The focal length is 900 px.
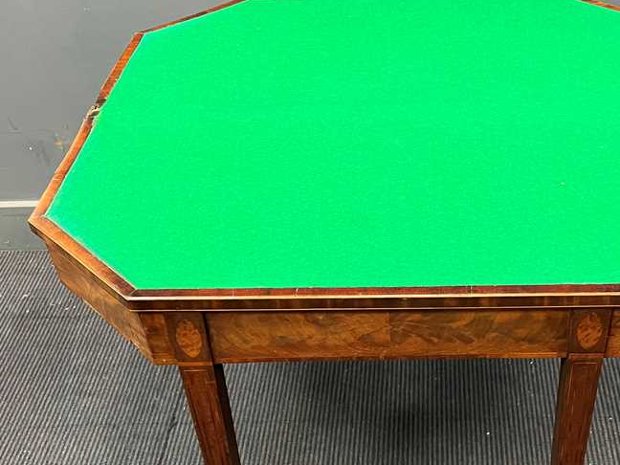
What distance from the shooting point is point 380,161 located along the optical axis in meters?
1.24

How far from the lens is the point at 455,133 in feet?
4.18

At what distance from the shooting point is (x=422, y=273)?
1.05m

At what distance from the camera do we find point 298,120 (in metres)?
1.34

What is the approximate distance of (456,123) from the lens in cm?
130

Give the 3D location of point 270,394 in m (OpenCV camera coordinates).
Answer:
(-0.08, 0.35, 1.96)

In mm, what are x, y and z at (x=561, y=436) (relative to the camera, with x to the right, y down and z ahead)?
(348, 284, 1212)

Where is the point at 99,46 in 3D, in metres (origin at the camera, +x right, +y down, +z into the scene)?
(-0.47, -0.41, 2.12)

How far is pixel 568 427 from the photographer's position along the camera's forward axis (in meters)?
1.19

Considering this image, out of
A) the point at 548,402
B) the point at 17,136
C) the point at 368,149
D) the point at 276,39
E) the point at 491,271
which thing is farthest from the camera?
the point at 17,136

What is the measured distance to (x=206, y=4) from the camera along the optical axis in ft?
6.61

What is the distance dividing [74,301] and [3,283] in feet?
0.71

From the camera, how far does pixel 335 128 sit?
4.30 feet

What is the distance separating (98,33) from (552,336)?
1398mm

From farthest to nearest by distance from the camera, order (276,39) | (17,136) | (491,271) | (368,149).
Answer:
1. (17,136)
2. (276,39)
3. (368,149)
4. (491,271)

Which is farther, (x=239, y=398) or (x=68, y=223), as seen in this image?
(x=239, y=398)

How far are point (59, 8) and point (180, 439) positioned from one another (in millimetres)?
970

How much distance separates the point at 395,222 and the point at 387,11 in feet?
2.04

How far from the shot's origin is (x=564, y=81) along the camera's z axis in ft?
4.49

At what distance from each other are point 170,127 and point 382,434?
82 centimetres

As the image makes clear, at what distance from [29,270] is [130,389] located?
1.85 feet

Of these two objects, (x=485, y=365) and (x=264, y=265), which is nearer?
(x=264, y=265)

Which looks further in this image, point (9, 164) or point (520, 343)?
point (9, 164)
